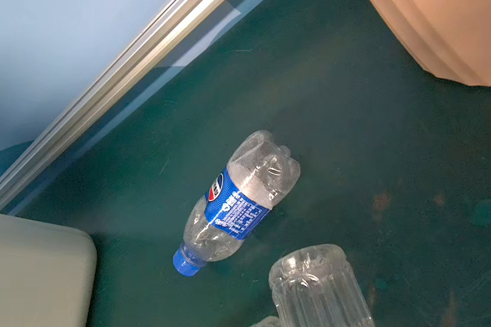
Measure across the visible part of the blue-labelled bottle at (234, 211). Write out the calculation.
Real size ≈ 5.4 cm
Opposite edges: (209, 188), (253, 228)
Size in the image = sqrt((253 - 209)^2 + (228 - 188)^2) = 59 px
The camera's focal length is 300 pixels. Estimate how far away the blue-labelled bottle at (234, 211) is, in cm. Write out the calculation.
Distance from the camera = focal length * real size / size in the image = 300 * 5.4 / 59 = 27.5 cm
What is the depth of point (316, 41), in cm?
32.1
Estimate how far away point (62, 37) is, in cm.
38.6
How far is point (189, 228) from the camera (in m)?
0.286
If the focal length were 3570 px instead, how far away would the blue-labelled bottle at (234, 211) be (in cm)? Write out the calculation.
Distance from the camera = focal length * real size / size in the image = 3570 * 5.4 / 59 = 326.7 cm
